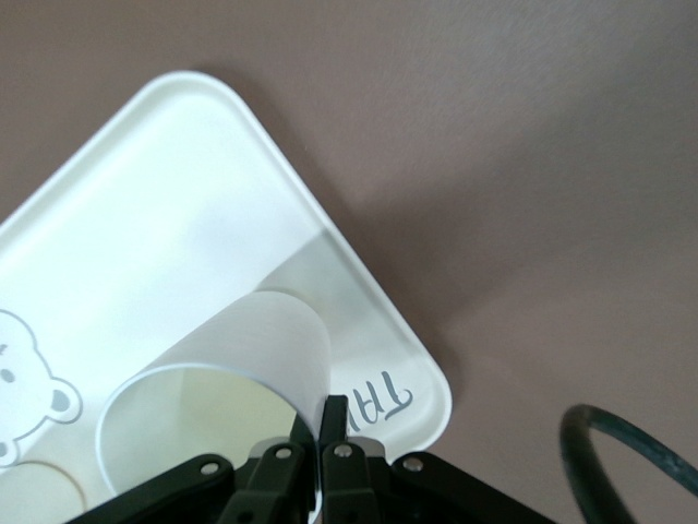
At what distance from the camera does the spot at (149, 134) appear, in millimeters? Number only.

202

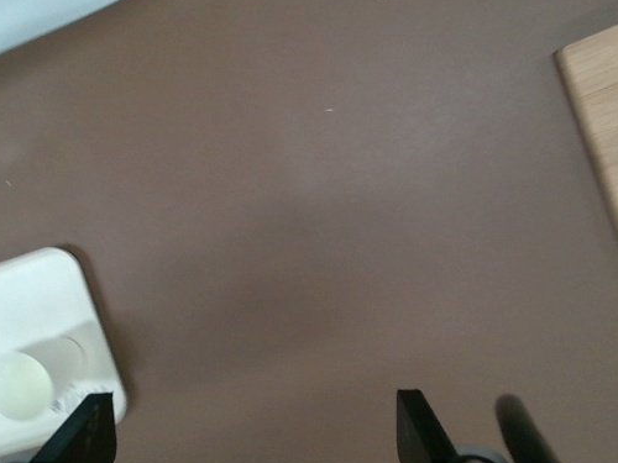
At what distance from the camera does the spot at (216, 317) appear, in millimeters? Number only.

542

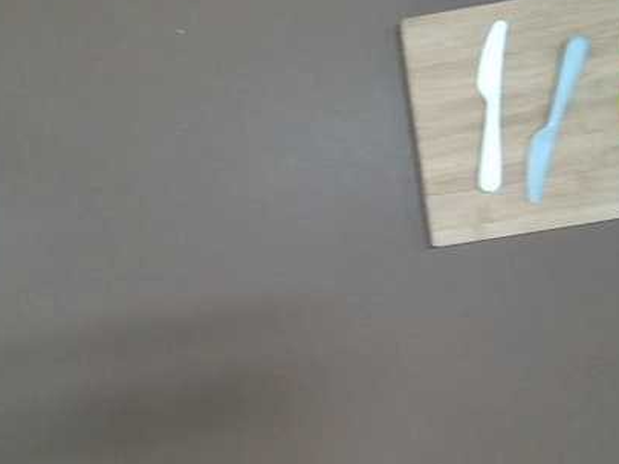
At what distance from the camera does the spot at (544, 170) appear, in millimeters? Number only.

637

